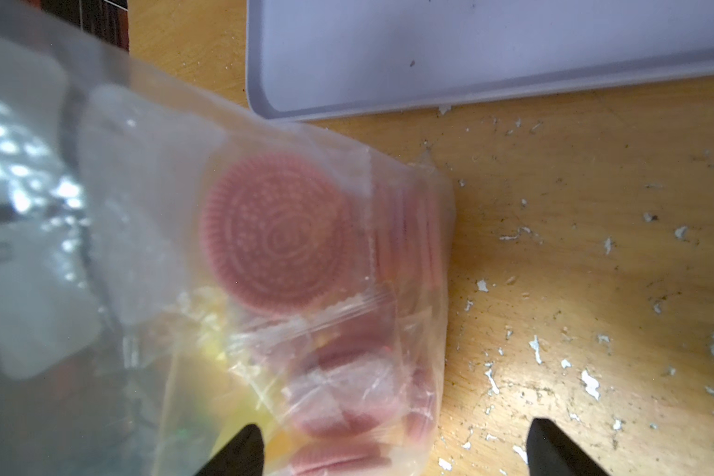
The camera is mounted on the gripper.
Prompt: To aim at the lilac tray near x=352, y=49, where should the TCP go, across and up or down?
Response: left by 2.7 centimetres / up by 11.2 centimetres

Prompt: Tell me the distance from the viewpoint to the lilac tray near x=352, y=49.
Response: 20.2 centimetres

